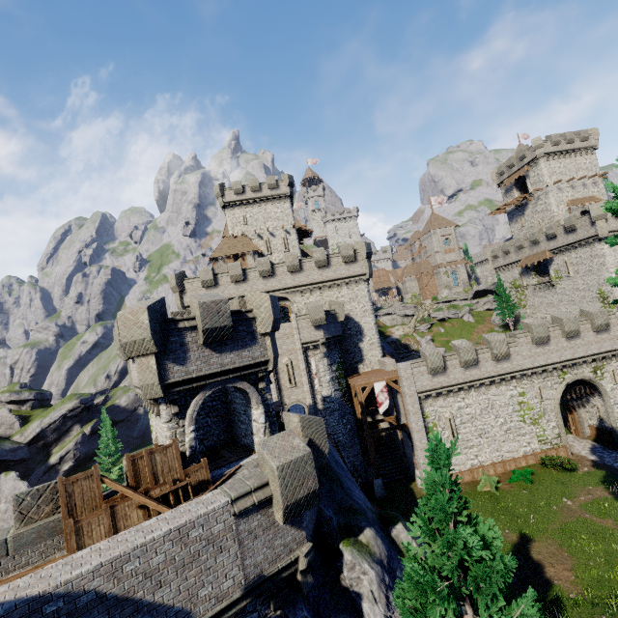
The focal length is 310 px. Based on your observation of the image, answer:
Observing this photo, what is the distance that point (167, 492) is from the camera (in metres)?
11.1

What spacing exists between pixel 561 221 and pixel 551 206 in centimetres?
292

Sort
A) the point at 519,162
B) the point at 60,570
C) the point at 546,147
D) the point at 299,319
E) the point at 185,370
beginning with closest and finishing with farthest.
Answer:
1. the point at 60,570
2. the point at 185,370
3. the point at 299,319
4. the point at 546,147
5. the point at 519,162

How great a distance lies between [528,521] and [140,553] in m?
24.4

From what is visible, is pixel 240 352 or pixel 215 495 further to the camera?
pixel 240 352

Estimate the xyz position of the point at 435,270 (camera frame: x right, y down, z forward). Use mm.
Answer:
(29433, -8841, 71625)

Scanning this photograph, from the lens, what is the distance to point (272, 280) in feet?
108

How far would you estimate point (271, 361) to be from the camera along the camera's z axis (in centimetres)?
1488

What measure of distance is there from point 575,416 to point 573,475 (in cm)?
832

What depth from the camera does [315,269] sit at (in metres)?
33.2

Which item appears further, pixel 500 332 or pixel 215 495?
pixel 500 332

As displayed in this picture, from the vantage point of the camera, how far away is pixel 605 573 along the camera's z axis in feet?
53.0

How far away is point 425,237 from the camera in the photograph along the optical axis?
74562 mm

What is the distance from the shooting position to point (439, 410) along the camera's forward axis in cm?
2712

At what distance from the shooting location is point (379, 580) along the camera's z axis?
36.4ft

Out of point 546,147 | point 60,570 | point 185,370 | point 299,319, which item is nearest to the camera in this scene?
point 60,570

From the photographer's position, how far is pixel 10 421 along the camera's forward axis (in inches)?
2055

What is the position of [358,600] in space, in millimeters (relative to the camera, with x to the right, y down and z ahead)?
(1718, 10055, 10672)

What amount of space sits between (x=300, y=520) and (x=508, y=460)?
25.3m

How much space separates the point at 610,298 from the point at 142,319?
51.5 metres

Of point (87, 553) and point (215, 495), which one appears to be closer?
point (87, 553)

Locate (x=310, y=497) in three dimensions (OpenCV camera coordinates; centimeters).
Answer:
(5, 594, 973)

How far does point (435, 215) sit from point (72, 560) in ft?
264
